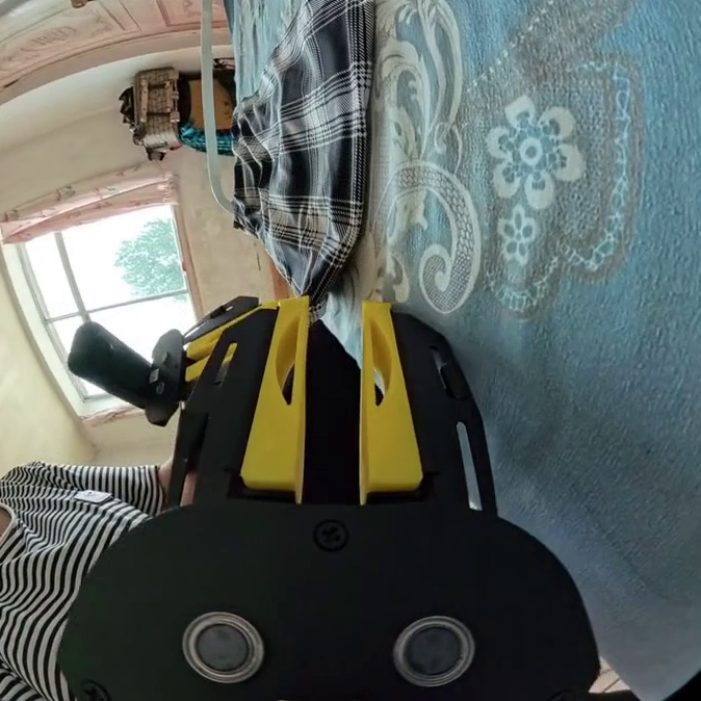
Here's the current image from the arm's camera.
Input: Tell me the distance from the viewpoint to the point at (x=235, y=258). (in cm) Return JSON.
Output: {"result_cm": 346.1}
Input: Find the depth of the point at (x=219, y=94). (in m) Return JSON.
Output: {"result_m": 1.715}
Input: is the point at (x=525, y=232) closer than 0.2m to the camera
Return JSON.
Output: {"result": true}
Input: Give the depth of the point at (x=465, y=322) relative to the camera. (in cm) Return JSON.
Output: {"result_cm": 14.7}
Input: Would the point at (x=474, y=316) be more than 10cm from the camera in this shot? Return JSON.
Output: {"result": true}
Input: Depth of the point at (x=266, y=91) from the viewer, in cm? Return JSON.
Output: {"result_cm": 31.4}
